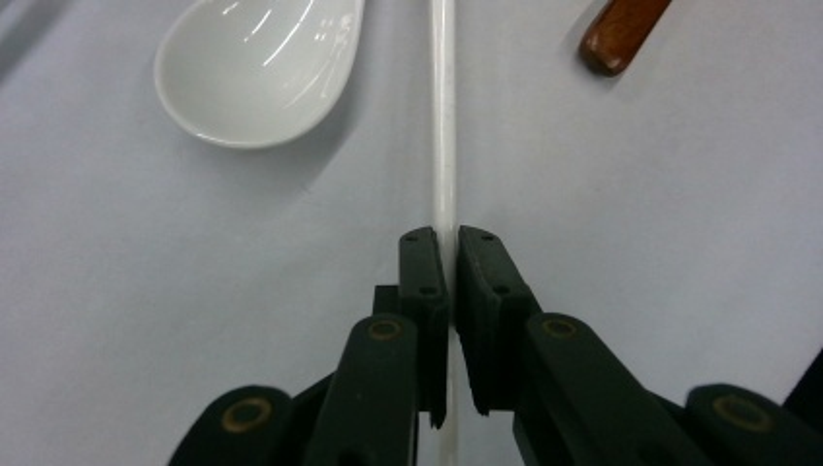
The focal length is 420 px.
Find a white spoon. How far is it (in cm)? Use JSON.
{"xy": [255, 57], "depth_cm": 11.6}
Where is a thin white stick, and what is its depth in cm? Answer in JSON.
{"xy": [441, 164], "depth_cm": 11.3}
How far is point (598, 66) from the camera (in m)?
0.123
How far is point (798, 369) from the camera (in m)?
0.133
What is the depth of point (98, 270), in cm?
11.4
